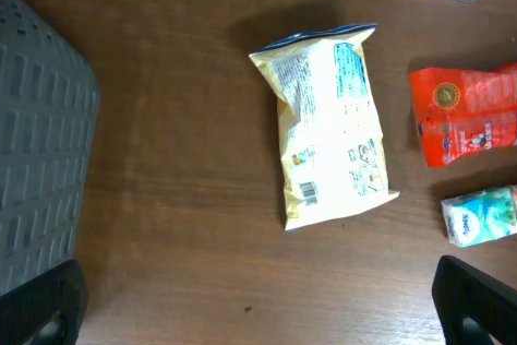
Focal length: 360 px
how far r the fingers from the grey perforated basket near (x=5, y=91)
In cm, please. Say it as you would aloud. twenty-one centimetres
Camera view: the teal pack left or right of the gripper? right
gripper pushed 10 centimetres where it points... still short of the teal pack? Answer yes or no. yes
